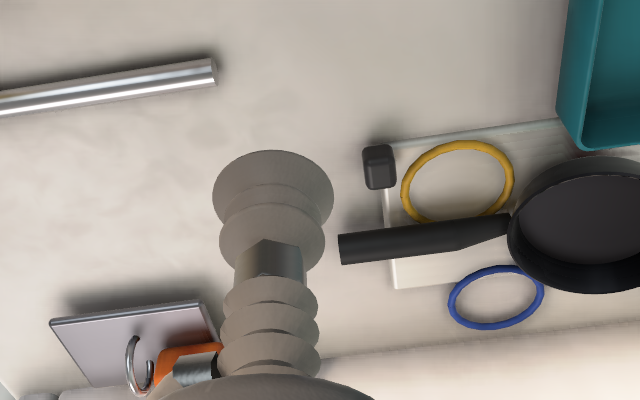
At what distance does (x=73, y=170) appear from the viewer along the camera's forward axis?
1.274ft

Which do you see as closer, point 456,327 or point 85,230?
point 85,230

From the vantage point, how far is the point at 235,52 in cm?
34.0

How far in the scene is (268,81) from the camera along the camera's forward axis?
352 mm

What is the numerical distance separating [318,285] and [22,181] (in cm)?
22.1

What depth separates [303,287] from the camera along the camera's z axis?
0.10 metres

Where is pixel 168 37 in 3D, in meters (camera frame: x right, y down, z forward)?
(-0.083, -0.089, 0.333)

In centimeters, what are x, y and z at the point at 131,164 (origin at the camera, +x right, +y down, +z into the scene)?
(-12.1, -2.3, 38.7)

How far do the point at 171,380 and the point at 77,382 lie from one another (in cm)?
50.6

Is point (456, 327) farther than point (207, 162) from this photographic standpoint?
Yes

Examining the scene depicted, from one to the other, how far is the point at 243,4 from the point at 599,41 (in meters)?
0.20

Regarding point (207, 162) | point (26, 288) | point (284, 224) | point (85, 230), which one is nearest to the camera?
point (284, 224)

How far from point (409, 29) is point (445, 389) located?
0.30 metres

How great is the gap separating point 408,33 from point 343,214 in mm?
137

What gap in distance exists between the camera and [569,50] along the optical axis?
1.087 ft

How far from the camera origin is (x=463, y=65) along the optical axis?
0.35 m

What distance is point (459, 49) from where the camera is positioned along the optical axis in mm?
344

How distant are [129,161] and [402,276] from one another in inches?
8.43

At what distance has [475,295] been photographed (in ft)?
1.58

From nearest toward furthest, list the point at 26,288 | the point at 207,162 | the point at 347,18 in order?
1. the point at 347,18
2. the point at 207,162
3. the point at 26,288

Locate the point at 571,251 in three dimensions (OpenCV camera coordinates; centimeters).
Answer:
(17.8, 3.6, 42.9)

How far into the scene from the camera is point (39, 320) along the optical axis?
482 millimetres

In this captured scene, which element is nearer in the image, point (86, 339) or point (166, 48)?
point (166, 48)
